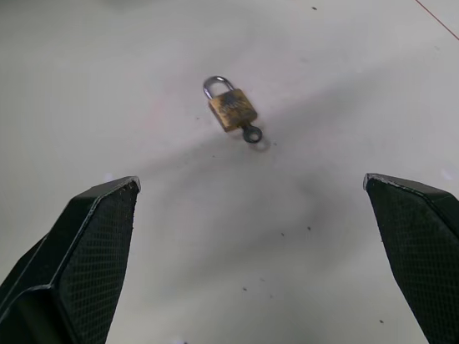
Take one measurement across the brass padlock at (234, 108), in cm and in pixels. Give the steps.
Physical size ≈ 2.3 cm
Opposite edges: (217, 120), (248, 100)
Size in pixels = √((248 − 217)² + (120 − 100)²) = 37 px
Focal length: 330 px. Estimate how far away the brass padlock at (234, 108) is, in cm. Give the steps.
Depth = focal length × physical size ÷ size in pixels = 330 × 2.3 ÷ 37 = 20.5 cm
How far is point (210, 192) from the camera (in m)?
0.184
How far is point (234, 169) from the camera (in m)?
0.193
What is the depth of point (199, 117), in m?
0.209
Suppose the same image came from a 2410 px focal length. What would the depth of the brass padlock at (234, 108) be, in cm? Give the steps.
Depth = focal length × physical size ÷ size in pixels = 2410 × 2.3 ÷ 37 = 149.8 cm
